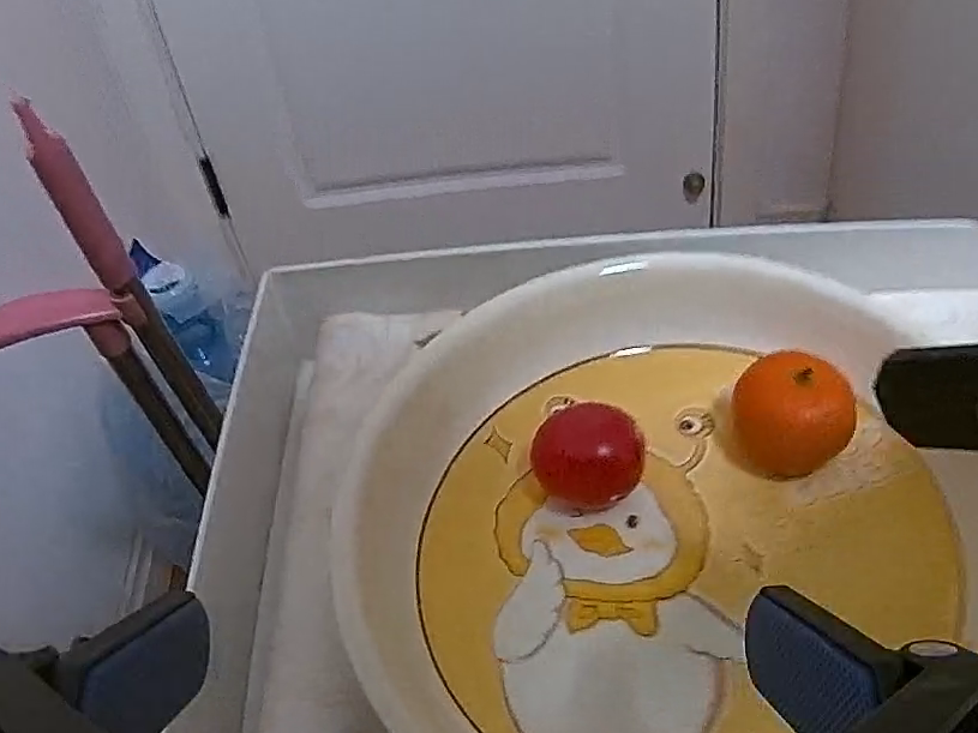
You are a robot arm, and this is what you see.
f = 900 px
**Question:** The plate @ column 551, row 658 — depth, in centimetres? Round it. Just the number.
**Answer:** 24

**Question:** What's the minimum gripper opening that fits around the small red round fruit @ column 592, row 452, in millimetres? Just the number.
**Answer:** 33

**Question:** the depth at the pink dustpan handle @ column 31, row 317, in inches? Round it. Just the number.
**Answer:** 17

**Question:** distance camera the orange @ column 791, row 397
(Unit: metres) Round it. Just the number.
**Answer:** 0.25

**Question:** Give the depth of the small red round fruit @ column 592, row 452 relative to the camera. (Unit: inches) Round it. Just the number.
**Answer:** 10

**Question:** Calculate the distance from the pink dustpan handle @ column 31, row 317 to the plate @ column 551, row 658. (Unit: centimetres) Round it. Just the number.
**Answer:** 35

